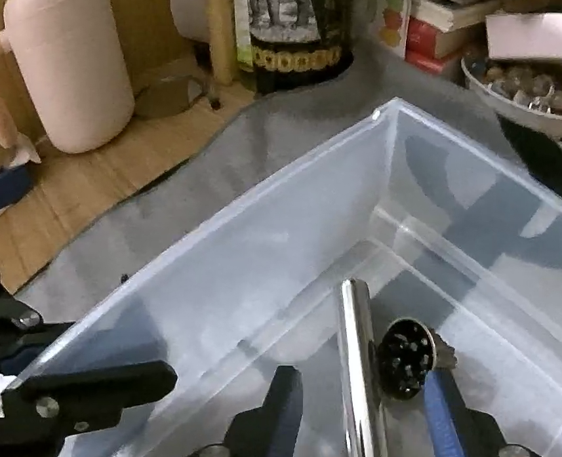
### does the point at (x=430, y=130) sit further than 0.09m away from the lens
Answer yes or no.
Yes.

### Tell me how far into the scene the point at (x=176, y=456) sits, measured from the camera. Answer in m. Use a full sentence.
Judging by eye, the point at (x=176, y=456) is 0.150m from the camera.

### How far back from the lens is the point at (x=522, y=249)? Answer in m. Use a full sentence.
From where the picture was taken, the point at (x=522, y=249) is about 0.145m away.

### Which object, the point at (x=271, y=103) or the point at (x=334, y=317), has more distance to the camera? Use a full sentence.
Out of the point at (x=271, y=103) and the point at (x=334, y=317), the one further from the camera is the point at (x=271, y=103).

### Next, the distance between the point at (x=522, y=249) and the point at (x=334, y=44). Answer in m. Use a full sentence.
The direct distance between the point at (x=522, y=249) and the point at (x=334, y=44) works out to 0.185m.

### How much is the distance from the point at (x=430, y=130) to the point at (x=334, y=317)? Answer in m. Use a full sentence.
Between the point at (x=430, y=130) and the point at (x=334, y=317), the distance is 0.094m.

### Give the depth of the point at (x=379, y=400) relative to the camera. Answer in m. Use a full sentence.
The camera sees the point at (x=379, y=400) at a depth of 0.143m.

